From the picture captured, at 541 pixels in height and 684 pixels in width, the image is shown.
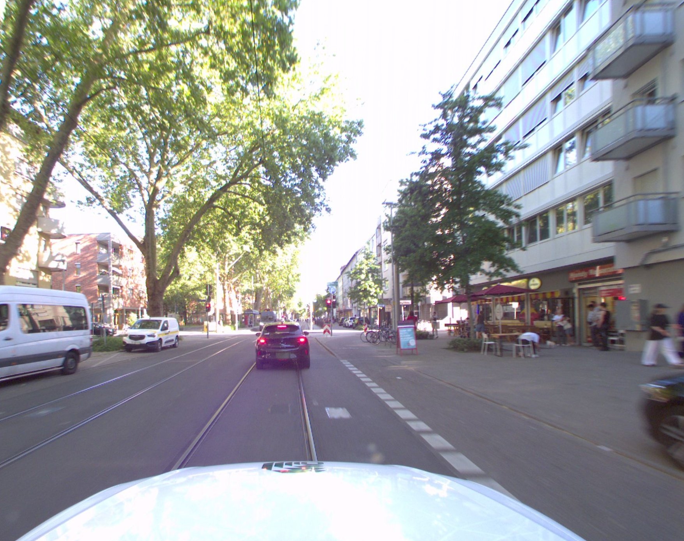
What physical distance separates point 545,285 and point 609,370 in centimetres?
1152

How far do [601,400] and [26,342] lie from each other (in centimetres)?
1276

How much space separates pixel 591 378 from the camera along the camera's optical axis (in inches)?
362

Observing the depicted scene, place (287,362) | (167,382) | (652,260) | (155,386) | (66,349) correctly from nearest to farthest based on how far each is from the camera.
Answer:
(155,386)
(167,382)
(66,349)
(287,362)
(652,260)

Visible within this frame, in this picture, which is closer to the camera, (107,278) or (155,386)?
(155,386)

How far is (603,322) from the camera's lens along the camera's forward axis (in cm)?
1531

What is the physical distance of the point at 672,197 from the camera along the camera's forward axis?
1311 cm

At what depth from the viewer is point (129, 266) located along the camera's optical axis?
178 feet

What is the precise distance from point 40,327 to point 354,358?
1034cm

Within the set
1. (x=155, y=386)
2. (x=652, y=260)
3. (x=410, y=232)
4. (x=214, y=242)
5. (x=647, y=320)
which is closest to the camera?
(x=155, y=386)

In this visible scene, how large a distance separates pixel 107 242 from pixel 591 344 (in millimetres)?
53114

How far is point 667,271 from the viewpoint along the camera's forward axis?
13516mm

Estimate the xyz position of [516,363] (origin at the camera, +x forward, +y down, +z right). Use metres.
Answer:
(11.90, 2.80, 5.04)

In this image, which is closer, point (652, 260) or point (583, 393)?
point (583, 393)

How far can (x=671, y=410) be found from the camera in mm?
4186

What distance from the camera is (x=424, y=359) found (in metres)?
13.8

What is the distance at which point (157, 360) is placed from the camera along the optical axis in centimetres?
1368

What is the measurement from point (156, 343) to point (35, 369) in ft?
29.6

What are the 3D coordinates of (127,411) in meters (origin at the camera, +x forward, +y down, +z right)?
(5.74, 2.34, -3.65)

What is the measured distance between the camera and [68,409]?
5708 millimetres

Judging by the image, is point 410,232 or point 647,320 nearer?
point 647,320

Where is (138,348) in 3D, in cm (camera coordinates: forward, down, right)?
(1737, 381, -1028)

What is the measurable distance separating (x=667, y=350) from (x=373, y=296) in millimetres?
36383
